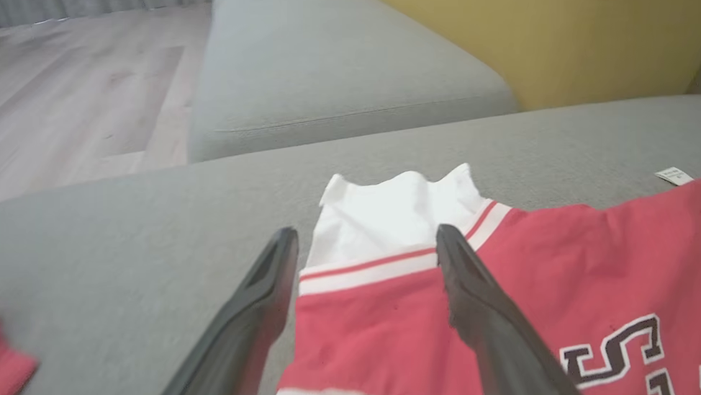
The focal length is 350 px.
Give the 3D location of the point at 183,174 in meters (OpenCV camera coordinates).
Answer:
(-0.167, -0.022, 0.357)

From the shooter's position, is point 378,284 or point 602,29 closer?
point 378,284

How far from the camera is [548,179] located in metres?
0.298

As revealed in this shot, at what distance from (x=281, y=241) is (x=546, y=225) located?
19.5 centimetres

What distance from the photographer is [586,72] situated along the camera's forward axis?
54.6 centimetres

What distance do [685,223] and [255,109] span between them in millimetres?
500

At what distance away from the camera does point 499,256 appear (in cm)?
22.1

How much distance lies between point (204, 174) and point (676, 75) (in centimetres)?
76.9

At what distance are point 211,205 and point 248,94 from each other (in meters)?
0.303

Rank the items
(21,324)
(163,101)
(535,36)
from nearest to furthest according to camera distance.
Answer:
(21,324) < (535,36) < (163,101)

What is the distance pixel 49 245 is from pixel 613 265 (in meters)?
0.416

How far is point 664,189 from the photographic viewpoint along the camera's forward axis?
27.9 centimetres

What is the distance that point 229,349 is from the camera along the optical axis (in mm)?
67

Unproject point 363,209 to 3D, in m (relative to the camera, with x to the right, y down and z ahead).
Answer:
(0.010, 0.009, 0.263)

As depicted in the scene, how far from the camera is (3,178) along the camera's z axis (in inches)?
41.60

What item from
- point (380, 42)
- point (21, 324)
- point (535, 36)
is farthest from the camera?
point (380, 42)

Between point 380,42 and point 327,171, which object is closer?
point 327,171

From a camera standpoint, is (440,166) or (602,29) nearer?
(440,166)

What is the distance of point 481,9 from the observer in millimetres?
727

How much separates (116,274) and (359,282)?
6.85 inches

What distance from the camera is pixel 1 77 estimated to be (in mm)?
1813

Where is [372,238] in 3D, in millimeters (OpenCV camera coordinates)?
(15, 28, 233)

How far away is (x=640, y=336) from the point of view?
17.6 centimetres
